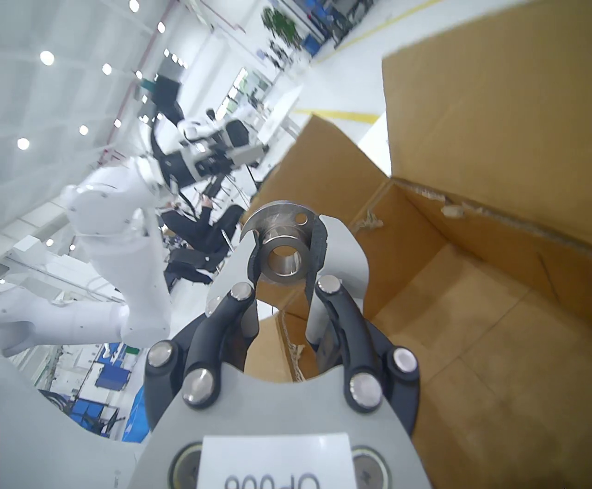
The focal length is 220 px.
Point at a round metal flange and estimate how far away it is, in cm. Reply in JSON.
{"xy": [282, 224], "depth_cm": 12.9}
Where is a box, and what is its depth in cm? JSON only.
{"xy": [492, 301], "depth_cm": 24.4}
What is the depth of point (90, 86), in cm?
416.6
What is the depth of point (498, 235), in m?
0.169
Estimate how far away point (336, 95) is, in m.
2.995
